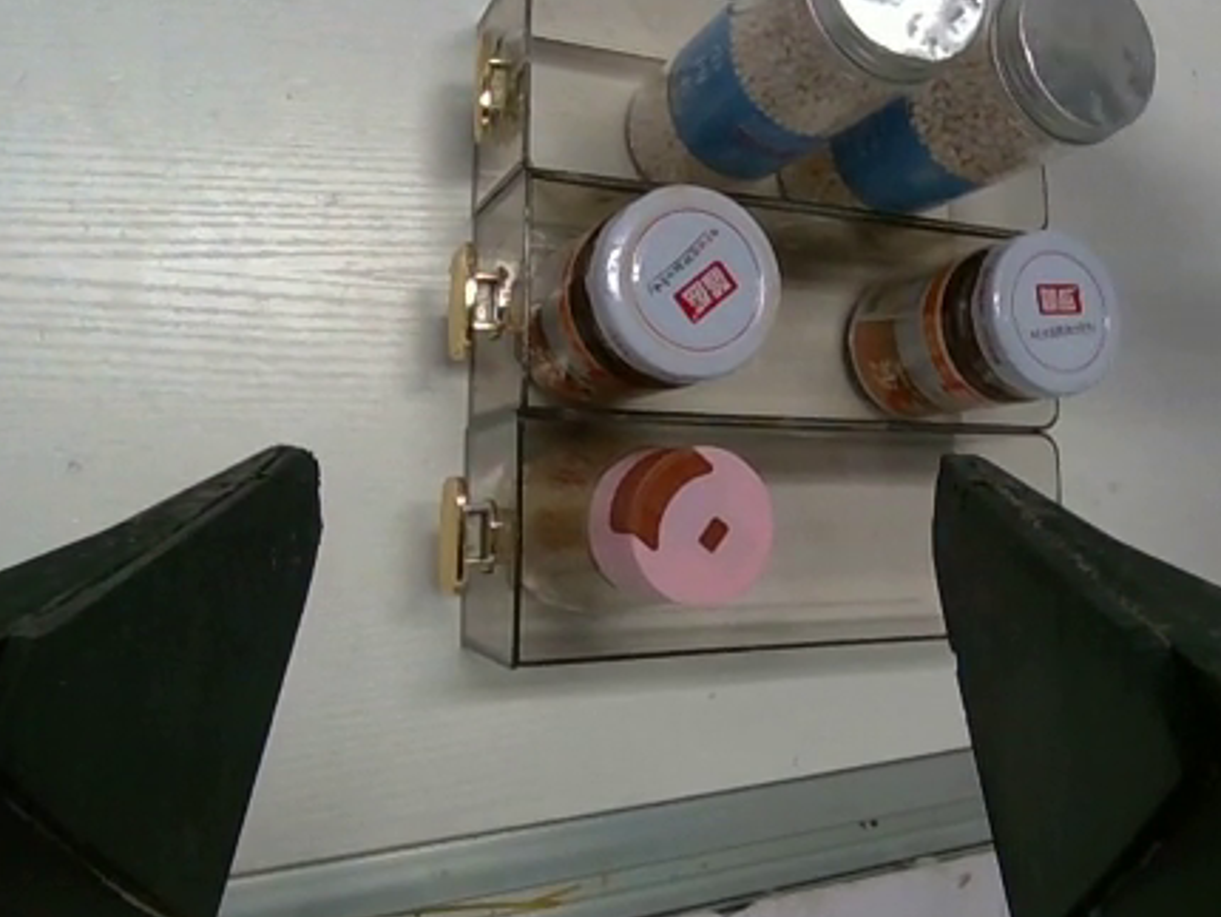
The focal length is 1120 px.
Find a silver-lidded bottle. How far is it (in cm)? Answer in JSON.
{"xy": [1057, 78], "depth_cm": 34.6}
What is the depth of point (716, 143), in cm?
40.4
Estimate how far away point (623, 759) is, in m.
0.416
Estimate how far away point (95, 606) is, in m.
0.093
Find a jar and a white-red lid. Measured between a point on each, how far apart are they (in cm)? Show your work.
Jar: at (1012, 325), depth ≈ 39.5 cm
White-red lid: at (685, 282), depth ≈ 34.4 cm
Gap across the image ≈ 11.8 cm
Depth gap = 39.5 - 34.4 = 5.1 cm
Distance = √(gap across the image² + depth gap²) = √(11.8² + 5.1²) = 12.9 cm
